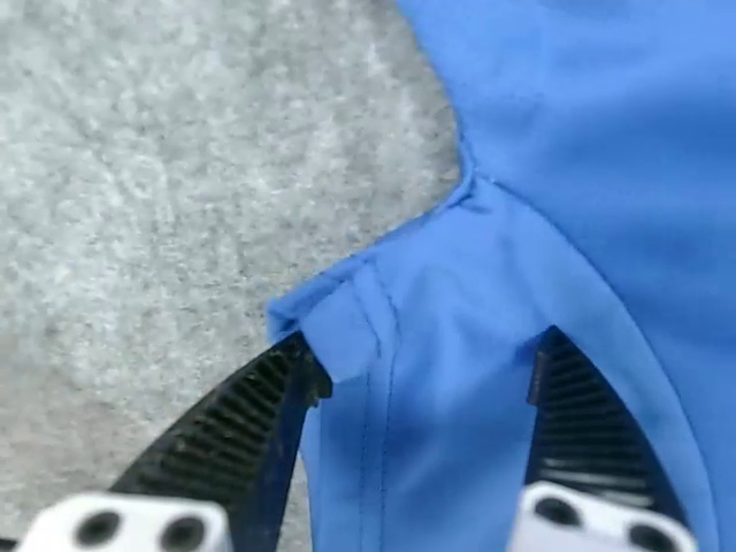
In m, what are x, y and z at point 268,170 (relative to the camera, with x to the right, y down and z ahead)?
(-0.019, -0.021, 0.109)

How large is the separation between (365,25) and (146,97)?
0.149 ft

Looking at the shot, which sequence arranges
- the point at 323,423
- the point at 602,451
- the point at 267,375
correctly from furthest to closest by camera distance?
the point at 323,423
the point at 267,375
the point at 602,451

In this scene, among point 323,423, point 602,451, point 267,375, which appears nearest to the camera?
point 602,451

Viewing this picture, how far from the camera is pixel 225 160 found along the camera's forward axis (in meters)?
0.109

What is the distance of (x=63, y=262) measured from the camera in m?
0.124

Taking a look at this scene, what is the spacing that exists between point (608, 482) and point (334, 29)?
0.089 meters

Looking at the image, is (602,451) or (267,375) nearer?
(602,451)

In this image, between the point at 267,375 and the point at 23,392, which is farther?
the point at 23,392

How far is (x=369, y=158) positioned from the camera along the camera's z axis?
0.105 m

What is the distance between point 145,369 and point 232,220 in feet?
0.167

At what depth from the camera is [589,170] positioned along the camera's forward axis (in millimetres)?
100

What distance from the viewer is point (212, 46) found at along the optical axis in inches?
3.89

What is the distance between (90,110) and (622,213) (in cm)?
10.8

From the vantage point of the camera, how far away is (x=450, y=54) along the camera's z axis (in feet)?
0.304

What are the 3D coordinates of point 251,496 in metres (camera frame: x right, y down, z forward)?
(-0.017, 0.036, 0.082)

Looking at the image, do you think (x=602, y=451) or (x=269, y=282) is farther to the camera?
(x=269, y=282)

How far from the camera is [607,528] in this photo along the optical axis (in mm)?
72

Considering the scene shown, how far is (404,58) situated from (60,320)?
0.104 metres

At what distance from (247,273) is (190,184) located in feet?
0.076

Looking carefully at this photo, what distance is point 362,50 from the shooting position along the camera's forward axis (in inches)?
3.80

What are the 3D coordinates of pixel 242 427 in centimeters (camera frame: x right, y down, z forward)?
(-2.2, 2.8, 9.5)

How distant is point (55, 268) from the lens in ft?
0.410
